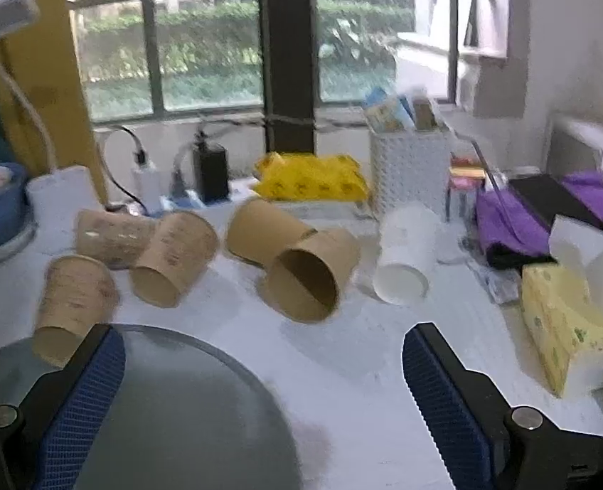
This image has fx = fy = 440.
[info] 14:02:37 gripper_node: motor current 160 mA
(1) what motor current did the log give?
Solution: 160 mA
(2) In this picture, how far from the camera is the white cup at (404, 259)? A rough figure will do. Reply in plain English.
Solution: 384 millimeters.
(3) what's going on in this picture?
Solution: a gripper is reaching over a white table with several paper cups lying around, in front of a window with some clutter by it.
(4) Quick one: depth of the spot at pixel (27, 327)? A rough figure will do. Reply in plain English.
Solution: The camera is 366 millimeters from the spot at pixel (27, 327).
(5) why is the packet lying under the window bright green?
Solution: it's actually yellow, not green.
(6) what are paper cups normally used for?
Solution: holding drinks
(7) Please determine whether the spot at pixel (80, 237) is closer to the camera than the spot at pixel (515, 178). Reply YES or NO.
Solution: YES
